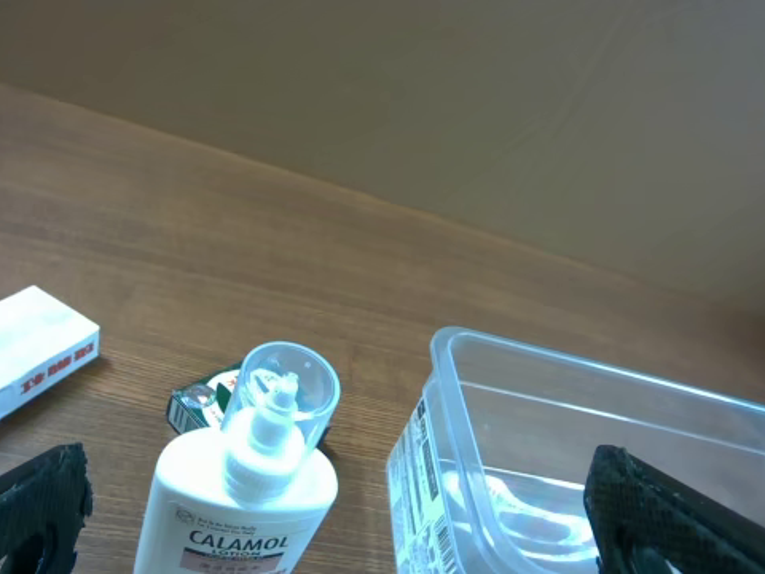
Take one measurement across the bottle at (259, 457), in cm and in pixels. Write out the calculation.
Physical size ≈ 5.5 cm
Edge pixels: (160, 456), (327, 459)
Apparent size = √((327 − 160)² + (459 − 456)²) = 167 px
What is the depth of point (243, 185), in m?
0.54
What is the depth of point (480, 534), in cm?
18.3
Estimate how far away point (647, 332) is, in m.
0.58
